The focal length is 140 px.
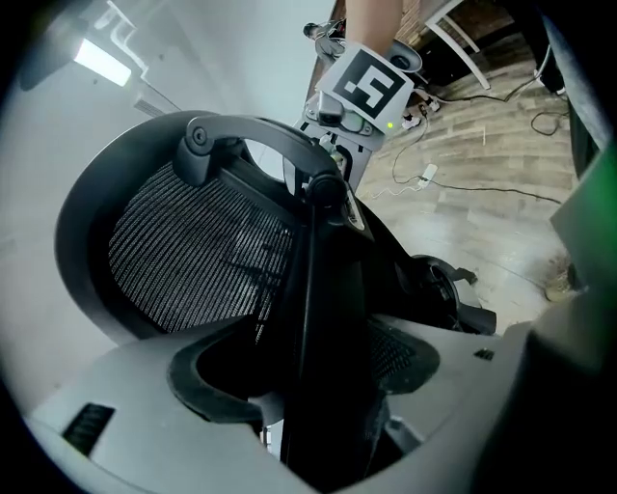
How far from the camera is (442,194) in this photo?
1.12m

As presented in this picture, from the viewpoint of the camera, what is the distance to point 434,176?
4.029ft

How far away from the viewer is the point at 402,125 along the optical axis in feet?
5.50

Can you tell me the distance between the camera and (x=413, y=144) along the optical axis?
5.173 feet

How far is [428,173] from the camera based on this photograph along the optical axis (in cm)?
131.3

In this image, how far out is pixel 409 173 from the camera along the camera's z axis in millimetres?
1619
